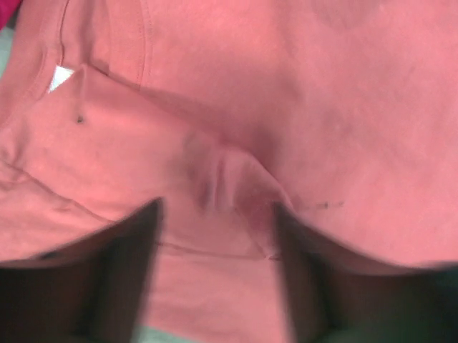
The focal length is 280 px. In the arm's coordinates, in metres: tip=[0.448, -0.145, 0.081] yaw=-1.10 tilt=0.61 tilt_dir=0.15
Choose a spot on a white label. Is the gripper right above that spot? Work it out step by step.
White label: at (62, 73)
Spot straight below the gripper: (202, 171)
Offset right in the picture ≈ -0.086 m
Offset up in the picture ≈ 0.069 m
Picture right, in the arm's axes = (cos(yaw), sin(yaw)) = (cos(-1.10), sin(-1.10)) = (0.454, -0.891)
Picture up, in the arm's axes = (-sin(yaw), cos(yaw)) = (0.891, 0.454)
Move = offset right × picture right + offset up × picture up = -0.086 × (0.454, -0.891) + 0.069 × (0.891, 0.454) = (0.022, 0.108) m
Target = tip + move = (0.448, -0.145) + (0.022, 0.108) = (0.470, -0.037) m
Distance to move = √(0.022² + 0.108²) = 0.110 m
Lined up (within 0.02 m)? 0.110 ≥ 0.02, so no
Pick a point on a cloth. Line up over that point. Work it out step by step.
Cloth: at (225, 108)
Spot straight below the gripper: (202, 171)
Offset right in the picture ≈ 0.017 m
Offset up in the picture ≈ 0.045 m
Picture right, in the arm's axes = (cos(yaw), sin(yaw)) = (cos(-1.10), sin(-1.10)) = (0.454, -0.891)
Picture up, in the arm's axes = (-sin(yaw), cos(yaw)) = (0.891, 0.454)
Move = offset right × picture right + offset up × picture up = 0.017 × (0.454, -0.891) + 0.045 × (0.891, 0.454) = (0.048, 0.005) m
Target = tip + move = (0.448, -0.145) + (0.048, 0.005) = (0.496, -0.140) m
Distance to move = √(0.048² + 0.005²) = 0.048 m
Lined up before moving (within 0.02 m)? 0.048 ≥ 0.02, so no
